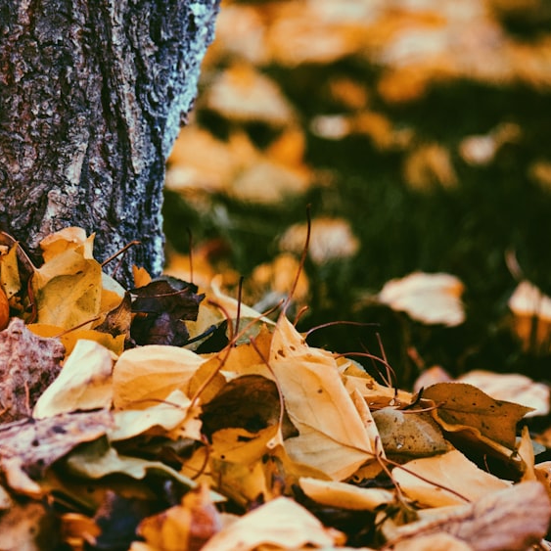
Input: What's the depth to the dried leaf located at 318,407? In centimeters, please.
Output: Approximately 60 cm.
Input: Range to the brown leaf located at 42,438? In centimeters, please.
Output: I'd say 54 cm.
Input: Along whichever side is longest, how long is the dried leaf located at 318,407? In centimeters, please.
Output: I'd guess 9 cm.
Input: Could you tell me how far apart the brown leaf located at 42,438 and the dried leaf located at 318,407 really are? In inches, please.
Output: Somewhere around 6 in.
